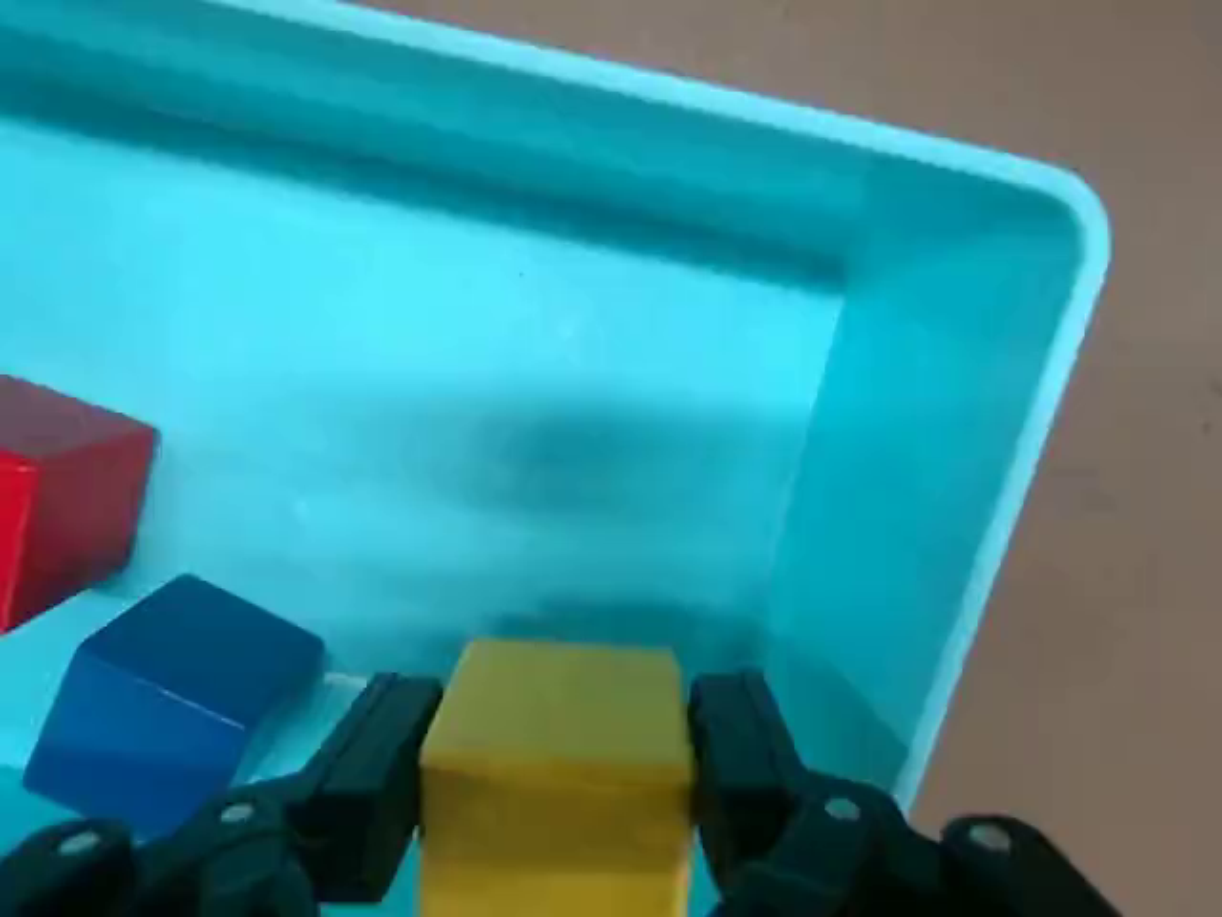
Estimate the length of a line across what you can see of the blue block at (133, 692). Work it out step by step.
True span ≈ 5.0 cm
Opposite edges: (70, 661), (246, 749)
Span in the image = √((246 - 70)² + (749 - 661)²) = 197 px
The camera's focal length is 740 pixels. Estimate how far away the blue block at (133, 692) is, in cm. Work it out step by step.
Distance = focal length · true span / span in the image = 740 · 5.0 / 197 = 18.8 cm
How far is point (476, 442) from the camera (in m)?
0.225
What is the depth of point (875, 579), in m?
0.169
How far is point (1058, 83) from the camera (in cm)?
20.6
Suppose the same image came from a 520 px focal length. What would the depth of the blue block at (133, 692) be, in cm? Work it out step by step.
Distance = focal length · true span / span in the image = 520 · 5.0 / 197 = 13.2 cm
